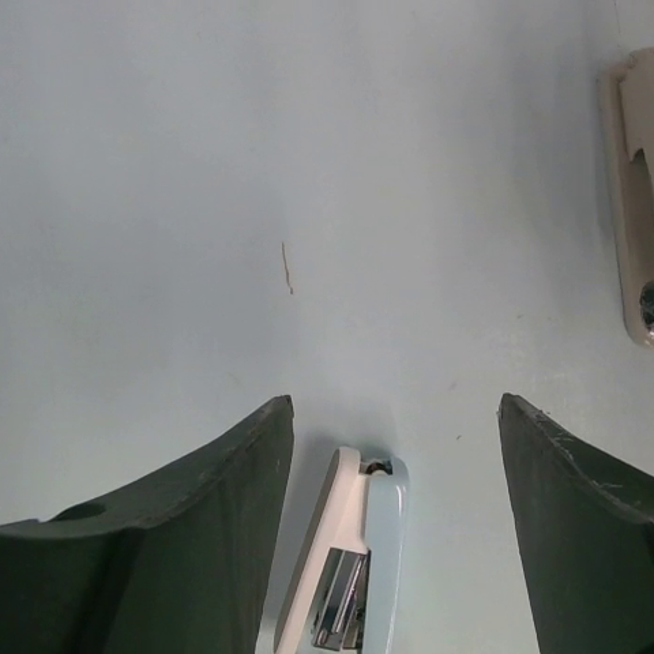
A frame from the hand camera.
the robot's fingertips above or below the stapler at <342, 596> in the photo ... above
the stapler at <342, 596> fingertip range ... 6.2 in
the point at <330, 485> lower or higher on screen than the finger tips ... lower
